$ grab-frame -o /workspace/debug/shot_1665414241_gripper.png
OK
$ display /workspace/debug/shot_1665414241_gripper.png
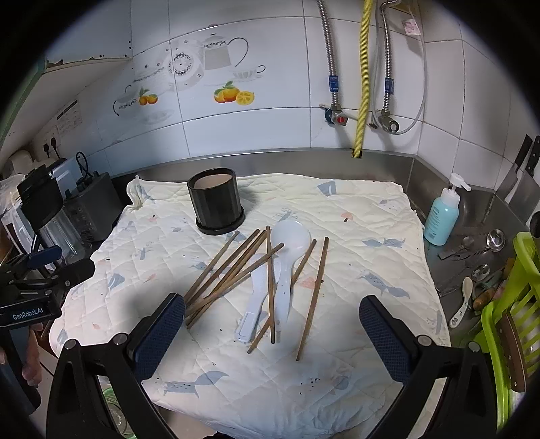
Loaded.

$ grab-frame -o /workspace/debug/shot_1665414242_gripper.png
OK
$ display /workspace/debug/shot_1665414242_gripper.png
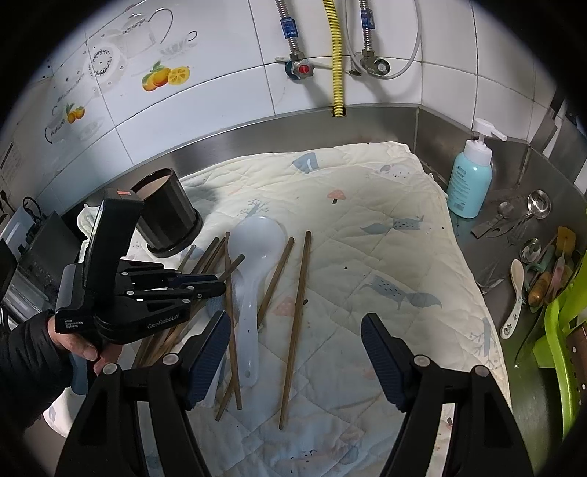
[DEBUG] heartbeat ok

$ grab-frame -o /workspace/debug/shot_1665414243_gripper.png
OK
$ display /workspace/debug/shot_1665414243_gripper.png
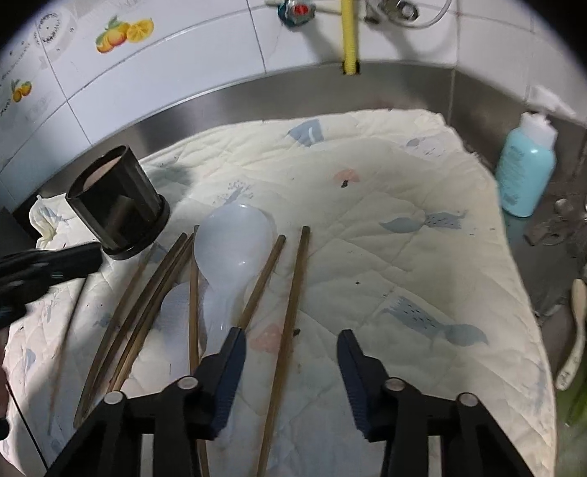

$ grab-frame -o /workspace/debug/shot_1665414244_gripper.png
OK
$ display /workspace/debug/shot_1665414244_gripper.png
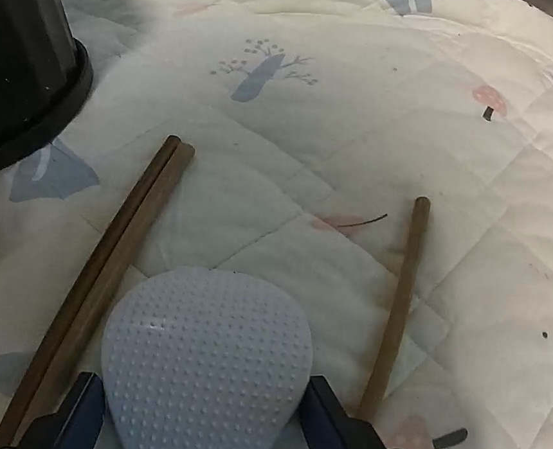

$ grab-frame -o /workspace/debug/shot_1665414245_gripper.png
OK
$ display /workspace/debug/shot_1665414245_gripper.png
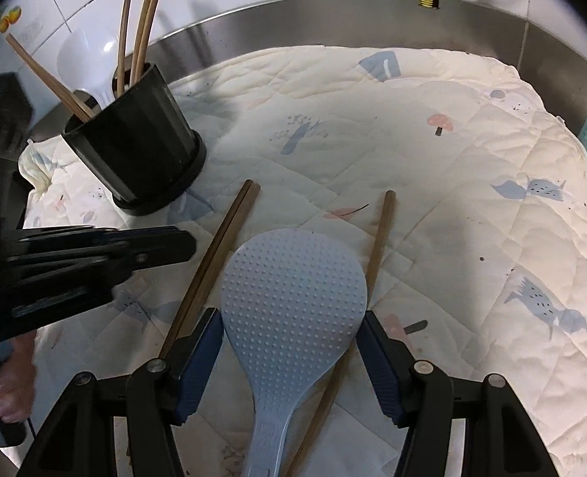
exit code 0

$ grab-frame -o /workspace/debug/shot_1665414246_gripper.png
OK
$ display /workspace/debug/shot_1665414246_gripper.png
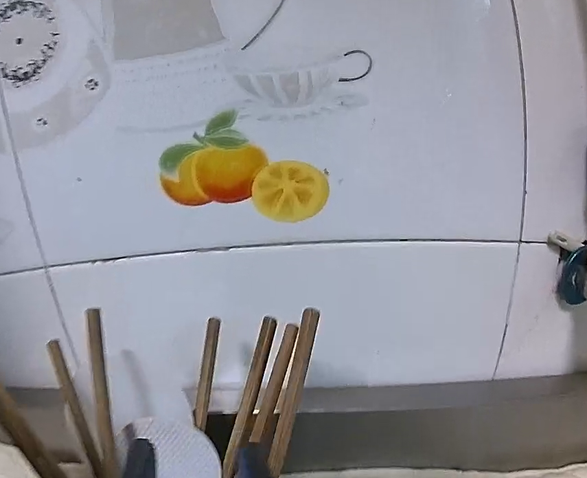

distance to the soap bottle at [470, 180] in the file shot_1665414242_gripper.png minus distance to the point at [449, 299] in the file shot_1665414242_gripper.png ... 35 mm
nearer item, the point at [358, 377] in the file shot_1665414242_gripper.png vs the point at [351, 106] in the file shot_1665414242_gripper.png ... the point at [358, 377] in the file shot_1665414242_gripper.png
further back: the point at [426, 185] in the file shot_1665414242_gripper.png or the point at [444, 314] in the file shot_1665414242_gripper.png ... the point at [426, 185] in the file shot_1665414242_gripper.png
